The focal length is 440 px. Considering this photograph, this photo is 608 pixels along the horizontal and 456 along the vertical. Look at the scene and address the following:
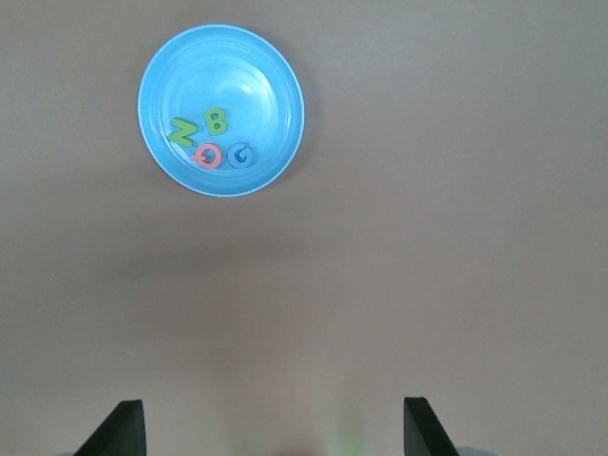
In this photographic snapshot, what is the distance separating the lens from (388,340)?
639mm

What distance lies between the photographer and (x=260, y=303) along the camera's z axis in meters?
0.621

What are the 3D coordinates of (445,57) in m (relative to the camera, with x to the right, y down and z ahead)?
(0.169, -0.204, 0.533)

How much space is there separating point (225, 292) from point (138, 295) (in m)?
0.123

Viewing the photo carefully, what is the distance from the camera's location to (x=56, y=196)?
577 millimetres

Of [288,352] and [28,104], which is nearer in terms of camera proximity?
[28,104]

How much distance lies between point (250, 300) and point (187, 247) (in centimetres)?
11.3

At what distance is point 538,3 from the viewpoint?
0.517m

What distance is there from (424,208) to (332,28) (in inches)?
9.86

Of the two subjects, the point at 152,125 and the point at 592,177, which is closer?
the point at 152,125

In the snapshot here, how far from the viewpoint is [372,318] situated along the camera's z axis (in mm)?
629

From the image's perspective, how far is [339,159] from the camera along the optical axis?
566 millimetres

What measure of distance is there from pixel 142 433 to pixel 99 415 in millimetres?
628

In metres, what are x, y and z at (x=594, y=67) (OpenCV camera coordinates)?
(0.353, -0.194, 0.537)

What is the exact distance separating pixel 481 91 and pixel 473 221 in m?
0.166

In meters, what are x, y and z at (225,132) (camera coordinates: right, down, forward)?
(-0.098, -0.119, 0.553)

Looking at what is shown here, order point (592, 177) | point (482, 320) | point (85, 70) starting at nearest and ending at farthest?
point (85, 70) < point (592, 177) < point (482, 320)

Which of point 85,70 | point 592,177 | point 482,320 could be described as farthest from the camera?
point 482,320

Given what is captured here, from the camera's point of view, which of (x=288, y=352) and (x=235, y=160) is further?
(x=288, y=352)

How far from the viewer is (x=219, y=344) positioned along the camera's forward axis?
0.639 m

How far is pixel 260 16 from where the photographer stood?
520 mm

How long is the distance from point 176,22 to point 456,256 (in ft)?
1.522

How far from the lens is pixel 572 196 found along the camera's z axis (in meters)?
0.581
